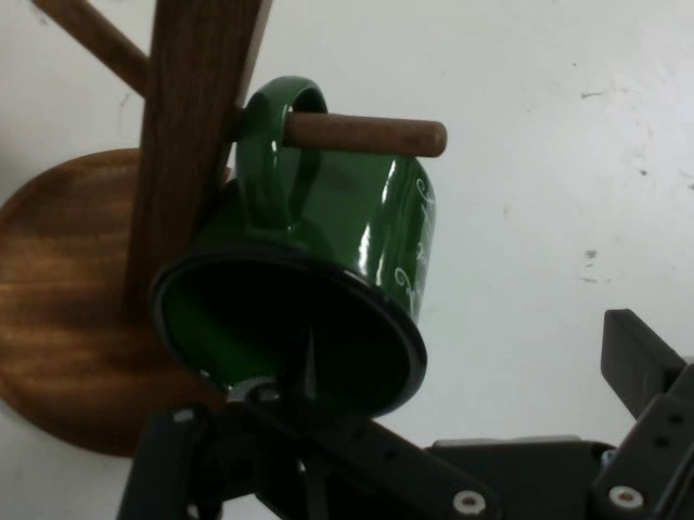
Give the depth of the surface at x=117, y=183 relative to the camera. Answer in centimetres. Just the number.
30.7
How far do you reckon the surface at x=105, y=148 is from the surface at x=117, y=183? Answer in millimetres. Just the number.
30
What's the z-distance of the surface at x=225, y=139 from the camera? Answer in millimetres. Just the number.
195
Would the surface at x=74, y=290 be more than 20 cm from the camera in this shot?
yes
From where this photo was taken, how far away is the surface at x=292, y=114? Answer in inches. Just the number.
7.5
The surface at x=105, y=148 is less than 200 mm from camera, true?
no
